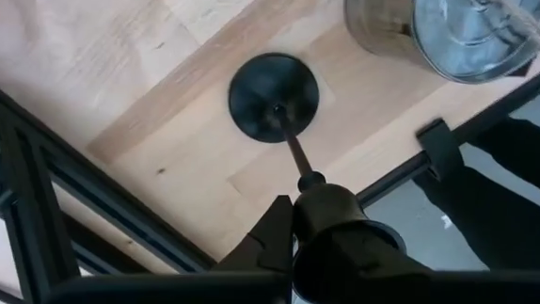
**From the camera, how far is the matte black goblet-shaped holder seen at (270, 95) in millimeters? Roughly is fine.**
224 millimetres.

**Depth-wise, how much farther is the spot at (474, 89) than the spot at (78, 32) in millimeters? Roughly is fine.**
46 millimetres.

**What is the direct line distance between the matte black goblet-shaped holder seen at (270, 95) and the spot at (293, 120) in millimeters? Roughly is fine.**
27 millimetres.

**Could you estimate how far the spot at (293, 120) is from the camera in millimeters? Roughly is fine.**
234 millimetres.

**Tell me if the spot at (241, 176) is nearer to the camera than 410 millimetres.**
Yes.

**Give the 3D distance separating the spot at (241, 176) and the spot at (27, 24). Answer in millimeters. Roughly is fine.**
178 millimetres.

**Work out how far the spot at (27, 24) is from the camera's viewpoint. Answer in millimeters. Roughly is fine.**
189 millimetres.

